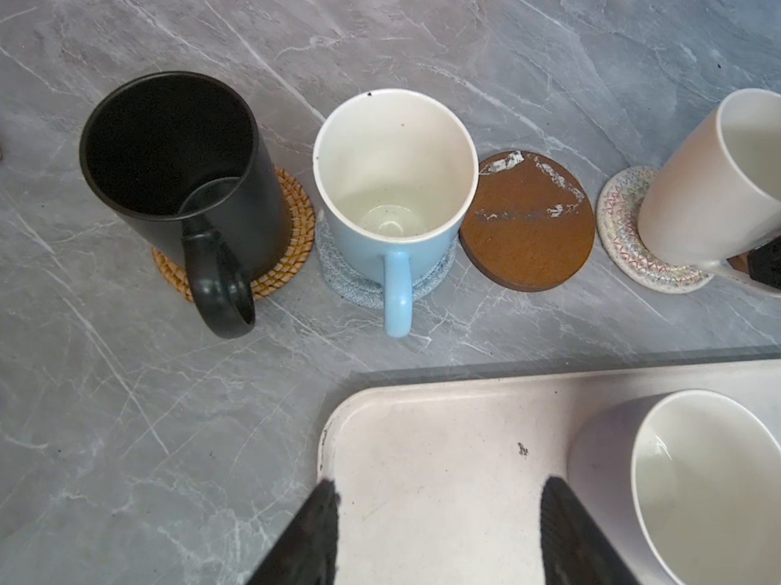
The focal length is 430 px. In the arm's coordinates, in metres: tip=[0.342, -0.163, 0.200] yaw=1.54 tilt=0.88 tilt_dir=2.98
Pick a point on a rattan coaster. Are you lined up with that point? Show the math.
Rattan coaster: at (269, 283)
Going straight down, the gripper lands at: (392, 475)
Offset right in the image: about -0.088 m
Offset up in the image: about 0.112 m
Image right, in the arm's axes = (cos(yaw), sin(yaw)) = (cos(1.54), sin(1.54)) = (0.031, 1.000)
Image up, in the arm's axes = (-sin(yaw), cos(yaw)) = (-1.000, 0.031)
Move = offset right * image right + offset up * image up = -0.088 * (0.031, 1.000) + 0.112 * (-1.000, 0.031) = (-0.115, -0.085) m
Target = tip + move = (0.342, -0.163) + (-0.115, -0.085) = (0.227, -0.248) m
Distance to move = sqrt((-0.115)^2 + (-0.085)^2) = 0.143 m
Lined up (within 0.02 m)? 0.143 >= 0.02, so no
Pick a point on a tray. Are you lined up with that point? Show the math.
Tray: at (438, 459)
Going straight down, the gripper lands at: (392, 475)
Offset right in the image: about 0.028 m
Offset up in the image: about 0.008 m
Image right, in the arm's axes = (cos(yaw), sin(yaw)) = (cos(1.54), sin(1.54)) = (0.031, 1.000)
Image up, in the arm's axes = (-sin(yaw), cos(yaw)) = (-1.000, 0.031)
Move = offset right * image right + offset up * image up = 0.028 * (0.031, 1.000) + 0.008 * (-1.000, 0.031) = (-0.007, 0.028) m
Target = tip + move = (0.342, -0.163) + (-0.007, 0.028) = (0.335, -0.135) m
Distance to move = sqrt((-0.007)^2 + 0.028^2) = 0.029 m
Lined up (within 0.02 m)? 0.029 >= 0.02, so no
